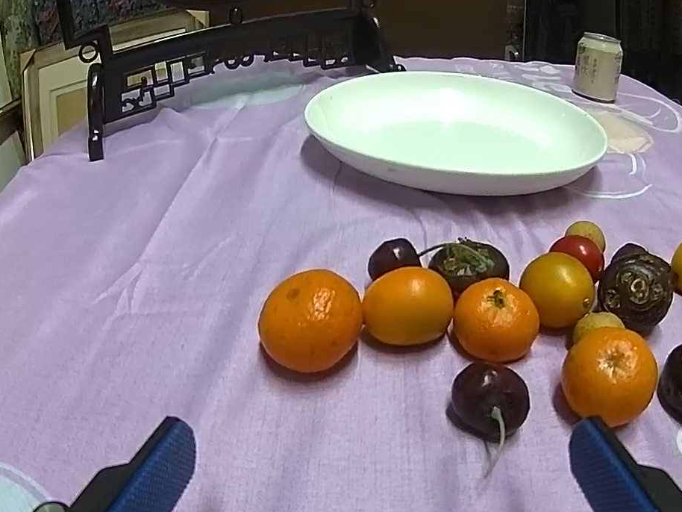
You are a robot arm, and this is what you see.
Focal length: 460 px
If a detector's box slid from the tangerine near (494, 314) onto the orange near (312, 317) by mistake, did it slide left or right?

left

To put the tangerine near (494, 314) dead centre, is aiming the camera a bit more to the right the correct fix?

yes

